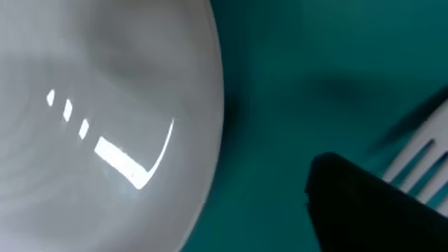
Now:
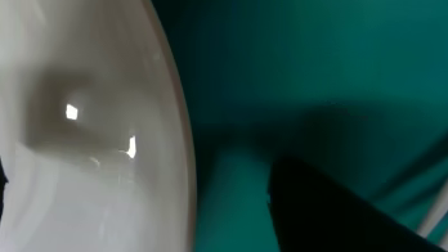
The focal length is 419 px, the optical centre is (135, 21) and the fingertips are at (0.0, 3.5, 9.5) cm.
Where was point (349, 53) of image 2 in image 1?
[340, 45]
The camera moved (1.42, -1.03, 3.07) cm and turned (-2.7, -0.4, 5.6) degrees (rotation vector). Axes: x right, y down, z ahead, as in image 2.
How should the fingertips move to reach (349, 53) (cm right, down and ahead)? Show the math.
Same point in image 1: (340, 45)
Lens distortion: small
With the camera's turn undone = (340, 45) rotated by (2.7, 0.4, -5.6) degrees = (344, 5)
Shift in y = 5 - 53 = -48 px
Pixels from centre = 5 - 21 = -16 px
Depth = (focal length · move down - pixels from centre · move ahead) / shift = (419 · (-1.03) - (-16) · 3.07) / (-48) = (-431.57 - (-49.12)) / (-48) = -382.45 / (-48) = 8.0 cm
Right of the camera = (x - centre x) · depth / focal length = (349 - 135) · 8.0 / 419 = 4.1 cm
Down from the camera = (y - centre y) · depth / focal length = (53 - 21) · 8.0 / 419 = 0.6 cm
From the fingertips = (right, down, depth) - fingertips = (4.1, 0.6, 8.0) - (0.0, 3.5, 9.5) = (4.1, -2.9, -1.5) cm
Between the fingers? no
